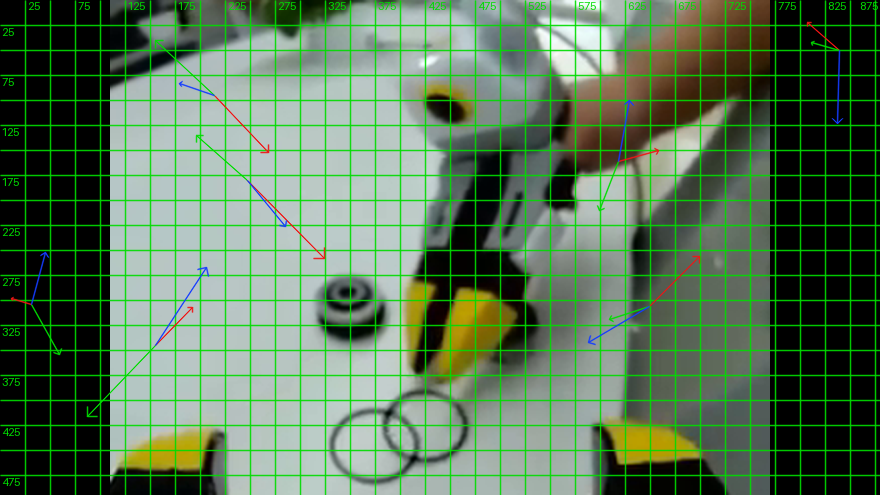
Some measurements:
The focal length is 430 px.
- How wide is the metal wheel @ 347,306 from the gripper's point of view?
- 42 mm
